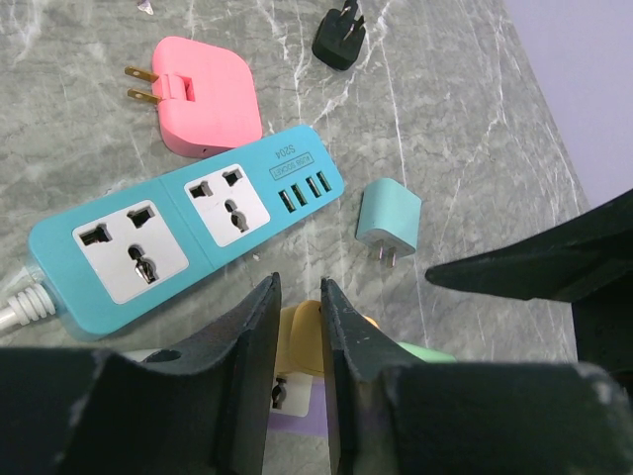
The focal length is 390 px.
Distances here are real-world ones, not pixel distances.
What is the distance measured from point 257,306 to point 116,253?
0.244ft

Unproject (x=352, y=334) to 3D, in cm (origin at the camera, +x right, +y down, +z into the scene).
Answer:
(0.9, 2.2, 9.0)

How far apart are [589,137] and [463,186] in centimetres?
36.2

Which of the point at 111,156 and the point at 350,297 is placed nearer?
the point at 111,156

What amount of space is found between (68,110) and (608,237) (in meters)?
0.24

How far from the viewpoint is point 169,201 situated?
169mm

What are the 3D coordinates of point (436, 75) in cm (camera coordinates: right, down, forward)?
(13.0, -17.5, 41.0)

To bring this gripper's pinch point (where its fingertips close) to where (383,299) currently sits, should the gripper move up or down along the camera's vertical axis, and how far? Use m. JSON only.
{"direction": "down", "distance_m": 0.024}

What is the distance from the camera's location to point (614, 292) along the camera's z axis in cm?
17.4

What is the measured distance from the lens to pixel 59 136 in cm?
17.8

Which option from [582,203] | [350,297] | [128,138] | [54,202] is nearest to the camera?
[54,202]

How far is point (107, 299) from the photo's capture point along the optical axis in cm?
14.5

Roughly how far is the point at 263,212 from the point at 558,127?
2.006 feet

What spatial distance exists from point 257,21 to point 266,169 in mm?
139

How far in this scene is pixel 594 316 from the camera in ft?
0.60

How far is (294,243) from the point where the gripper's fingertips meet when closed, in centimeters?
9.3

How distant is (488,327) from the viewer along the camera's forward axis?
0.34 m

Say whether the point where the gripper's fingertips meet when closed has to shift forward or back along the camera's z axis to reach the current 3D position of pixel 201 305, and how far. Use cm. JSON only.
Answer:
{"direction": "forward", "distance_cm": 4.7}

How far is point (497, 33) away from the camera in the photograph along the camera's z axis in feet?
1.83

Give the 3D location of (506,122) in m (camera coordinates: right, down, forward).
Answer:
(0.244, -0.150, 0.488)

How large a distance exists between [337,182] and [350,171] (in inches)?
2.32

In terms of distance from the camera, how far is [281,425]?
0.565 feet

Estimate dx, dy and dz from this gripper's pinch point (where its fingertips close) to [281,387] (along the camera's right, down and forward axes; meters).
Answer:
(-0.010, 0.050, 0.028)

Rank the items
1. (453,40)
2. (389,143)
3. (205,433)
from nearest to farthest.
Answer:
(205,433) → (389,143) → (453,40)

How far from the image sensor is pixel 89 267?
0.473ft

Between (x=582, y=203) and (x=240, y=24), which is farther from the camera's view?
(x=582, y=203)
